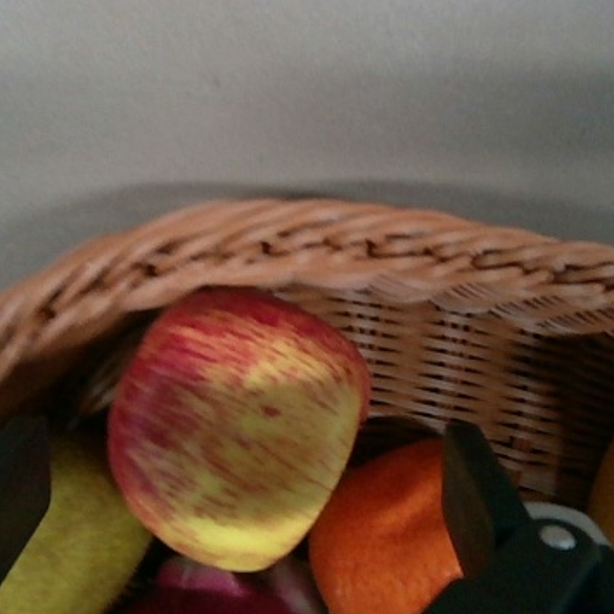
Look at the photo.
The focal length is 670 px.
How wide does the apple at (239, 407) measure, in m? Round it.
Roughly 0.06 m.

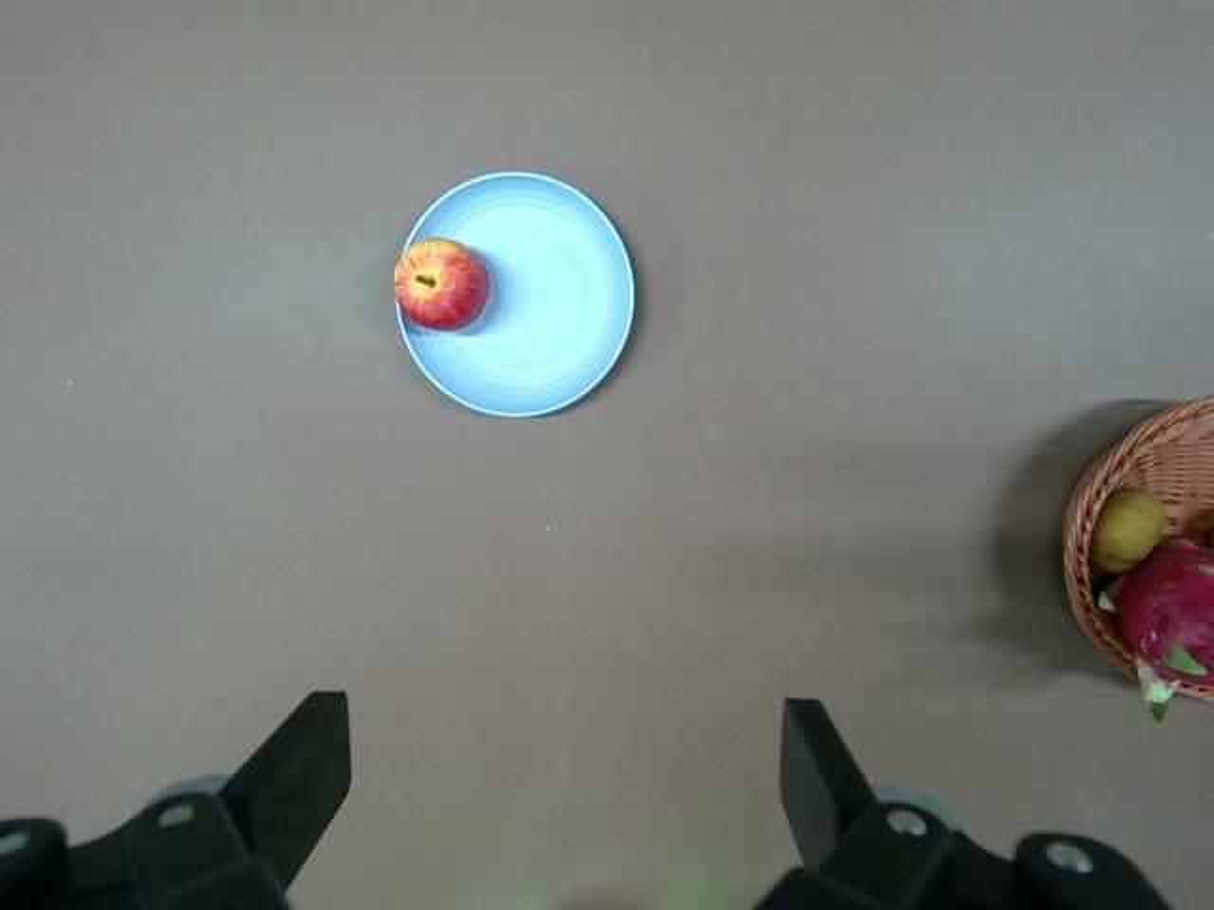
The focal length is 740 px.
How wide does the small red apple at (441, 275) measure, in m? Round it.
Roughly 0.07 m.

